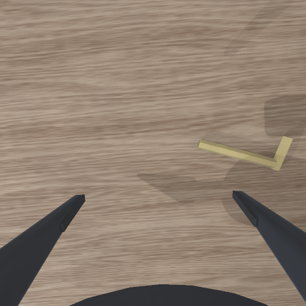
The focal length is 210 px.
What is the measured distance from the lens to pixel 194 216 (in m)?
0.196

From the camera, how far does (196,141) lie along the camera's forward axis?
17.7 centimetres

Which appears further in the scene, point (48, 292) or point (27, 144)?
point (48, 292)

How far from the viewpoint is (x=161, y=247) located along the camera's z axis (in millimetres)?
206

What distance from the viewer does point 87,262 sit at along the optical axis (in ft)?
0.702

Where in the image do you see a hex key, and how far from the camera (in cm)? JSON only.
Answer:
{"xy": [249, 155], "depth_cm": 17.1}

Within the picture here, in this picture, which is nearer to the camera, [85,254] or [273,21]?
[273,21]

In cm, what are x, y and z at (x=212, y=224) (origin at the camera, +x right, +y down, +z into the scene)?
(5.6, 6.8, 19.7)

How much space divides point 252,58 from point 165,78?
0.224 ft

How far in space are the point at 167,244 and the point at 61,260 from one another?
10.8 centimetres

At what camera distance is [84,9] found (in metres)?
0.155

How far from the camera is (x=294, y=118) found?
169 millimetres

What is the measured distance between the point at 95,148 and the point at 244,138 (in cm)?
12.6

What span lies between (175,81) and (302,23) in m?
0.102

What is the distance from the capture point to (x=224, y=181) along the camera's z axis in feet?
0.608

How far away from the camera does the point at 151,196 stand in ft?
0.631

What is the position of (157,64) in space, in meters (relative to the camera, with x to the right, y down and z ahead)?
(0.003, -0.068, 0.163)
